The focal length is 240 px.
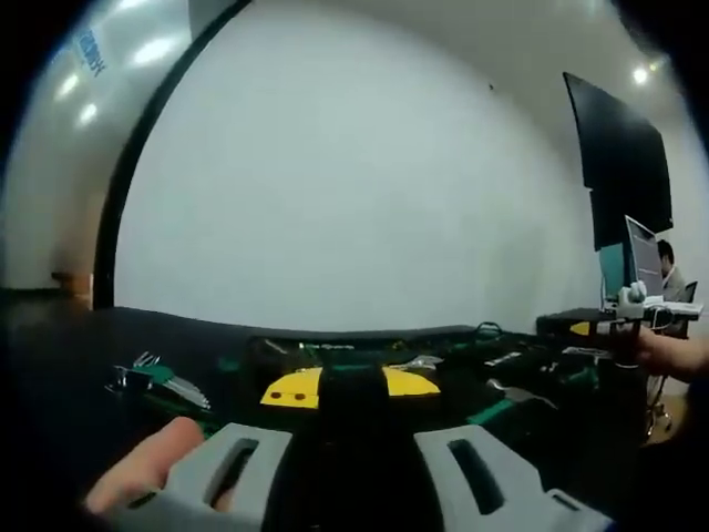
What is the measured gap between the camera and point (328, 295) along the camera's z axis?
647mm

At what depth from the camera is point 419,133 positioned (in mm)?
798

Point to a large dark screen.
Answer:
(626,166)

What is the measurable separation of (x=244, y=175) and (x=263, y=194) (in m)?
0.082

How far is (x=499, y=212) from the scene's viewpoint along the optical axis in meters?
0.953

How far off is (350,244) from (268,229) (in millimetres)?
236

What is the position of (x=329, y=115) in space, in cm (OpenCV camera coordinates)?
(-9.9, -49.9, 66.4)

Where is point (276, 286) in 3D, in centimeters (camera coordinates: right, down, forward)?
(-22.0, 5.4, 59.5)

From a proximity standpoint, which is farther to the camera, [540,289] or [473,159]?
[540,289]

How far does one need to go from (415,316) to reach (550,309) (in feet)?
3.882

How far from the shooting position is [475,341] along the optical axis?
0.415 meters

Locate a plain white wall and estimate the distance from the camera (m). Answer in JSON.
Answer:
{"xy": [355, 188], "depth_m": 0.688}

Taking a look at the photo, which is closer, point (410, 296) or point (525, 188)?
point (410, 296)

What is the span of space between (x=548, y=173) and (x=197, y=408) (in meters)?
2.170

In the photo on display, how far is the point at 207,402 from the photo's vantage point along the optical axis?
0.531ft

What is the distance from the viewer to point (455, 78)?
948 millimetres

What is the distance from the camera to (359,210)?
0.691 m

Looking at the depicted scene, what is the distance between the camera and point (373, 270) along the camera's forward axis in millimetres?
701

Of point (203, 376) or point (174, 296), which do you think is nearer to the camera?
point (203, 376)

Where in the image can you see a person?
(665,261)
